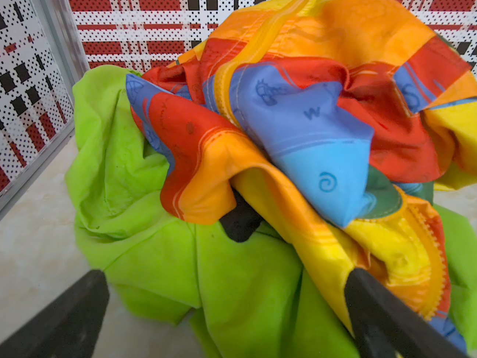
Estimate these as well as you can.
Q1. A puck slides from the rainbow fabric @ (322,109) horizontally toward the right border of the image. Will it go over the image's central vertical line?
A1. no

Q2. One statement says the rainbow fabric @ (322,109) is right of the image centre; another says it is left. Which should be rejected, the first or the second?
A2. the second

